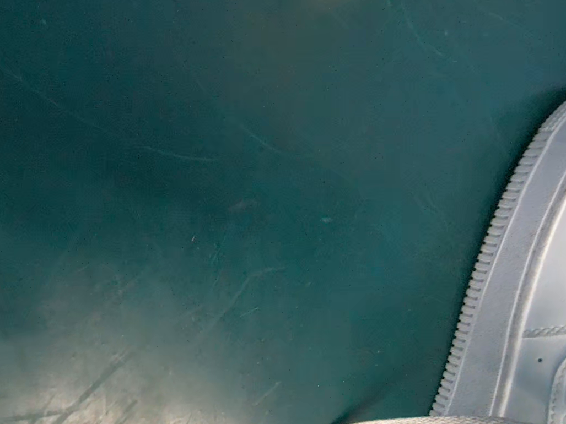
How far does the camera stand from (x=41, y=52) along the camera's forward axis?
0.12 m

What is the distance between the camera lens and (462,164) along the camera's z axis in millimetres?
232

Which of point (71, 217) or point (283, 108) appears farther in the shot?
point (283, 108)

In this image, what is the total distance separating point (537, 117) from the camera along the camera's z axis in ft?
0.86

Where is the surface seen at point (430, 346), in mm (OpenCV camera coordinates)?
(84, 76, 233)

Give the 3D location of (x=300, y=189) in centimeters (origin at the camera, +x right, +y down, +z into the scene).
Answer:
(0.6, -0.8, 17.7)

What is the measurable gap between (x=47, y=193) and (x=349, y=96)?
0.14 meters

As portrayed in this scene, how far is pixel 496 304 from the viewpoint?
22.3cm

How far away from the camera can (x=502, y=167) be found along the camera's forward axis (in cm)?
25.0

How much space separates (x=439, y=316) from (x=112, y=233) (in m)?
0.19

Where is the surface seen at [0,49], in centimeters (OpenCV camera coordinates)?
(-9.0, -4.9, 11.1)

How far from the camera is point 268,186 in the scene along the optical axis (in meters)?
0.17

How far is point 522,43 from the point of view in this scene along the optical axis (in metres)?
0.25

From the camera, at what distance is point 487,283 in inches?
9.00

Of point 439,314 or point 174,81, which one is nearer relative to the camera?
point 174,81

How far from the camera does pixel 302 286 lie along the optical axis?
181 millimetres

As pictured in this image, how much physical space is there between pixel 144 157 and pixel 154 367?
0.266 feet

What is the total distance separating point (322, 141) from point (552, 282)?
0.434ft

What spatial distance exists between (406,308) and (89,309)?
6.66 inches

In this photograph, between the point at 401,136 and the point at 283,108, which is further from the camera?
the point at 401,136

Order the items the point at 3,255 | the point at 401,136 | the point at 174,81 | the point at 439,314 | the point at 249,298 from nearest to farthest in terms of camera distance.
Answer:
the point at 3,255, the point at 174,81, the point at 249,298, the point at 401,136, the point at 439,314

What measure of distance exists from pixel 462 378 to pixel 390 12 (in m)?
0.18

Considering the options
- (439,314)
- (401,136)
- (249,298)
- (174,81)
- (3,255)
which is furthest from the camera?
(439,314)
